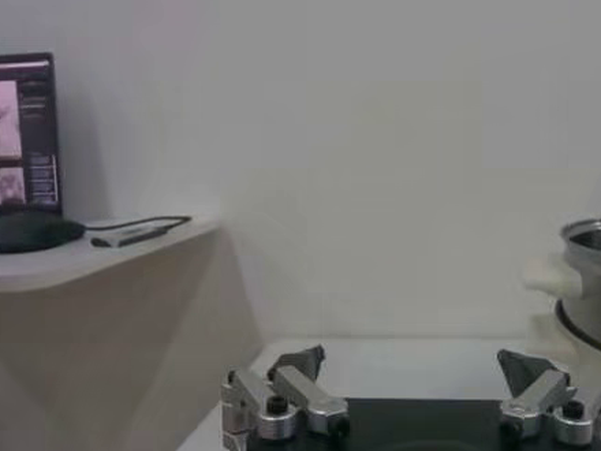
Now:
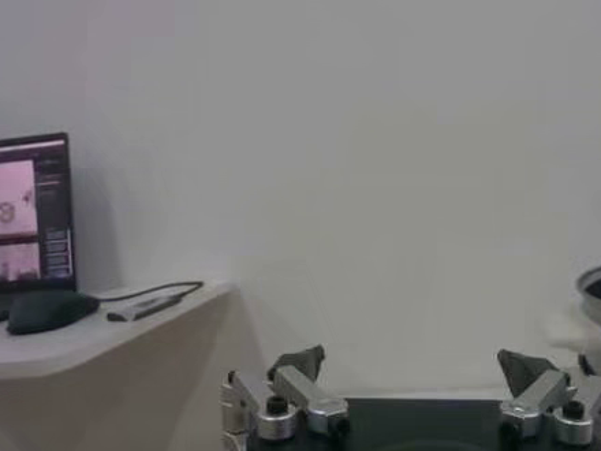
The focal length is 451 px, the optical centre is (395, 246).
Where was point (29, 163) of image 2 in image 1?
[12, 83]
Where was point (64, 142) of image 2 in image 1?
[49, 63]
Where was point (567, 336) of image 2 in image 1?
[544, 280]
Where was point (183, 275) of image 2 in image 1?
[170, 210]
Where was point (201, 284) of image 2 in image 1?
[188, 219]
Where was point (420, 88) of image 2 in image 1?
[421, 30]
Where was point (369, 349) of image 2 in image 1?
[354, 294]
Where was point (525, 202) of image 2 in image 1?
[519, 157]
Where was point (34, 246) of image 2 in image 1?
[19, 171]
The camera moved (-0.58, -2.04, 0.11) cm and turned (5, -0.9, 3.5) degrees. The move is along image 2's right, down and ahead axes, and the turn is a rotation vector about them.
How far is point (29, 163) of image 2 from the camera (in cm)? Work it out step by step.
In image 1: (12, 83)
Lens distortion: small
Corrected for the turn = (12, 83) rotated by (-5, 0.9, -3.5) degrees = (26, 150)
Shift in y = 150 − 163 = -13 px
Pixels from centre = 150 − 246 = -96 px
Depth = (focal length × move down − pixels from centre × move ahead) / shift = (451 × (-2.04) − (-96) × 0.11) / (-13) = (-920.04 − (-10.56)) / (-13) = -909.48 / (-13) = 70.0 cm
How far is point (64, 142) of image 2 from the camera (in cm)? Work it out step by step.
In image 1: (49, 63)
Lens distortion: small
Corrected for the turn = (49, 63) rotated by (-5, 0.9, -3.5) degrees = (61, 129)
Shift in y = 129 − 142 = -13 px
Pixels from centre = 129 − 246 = -117 px
Depth = (focal length × move down − pixels from centre × move ahead) / shift = (451 × (-2.04) − (-117) × 0.11) / (-13) = (-920.04 − (-12.87)) / (-13) = -907.17 / (-13) = 69.8 cm
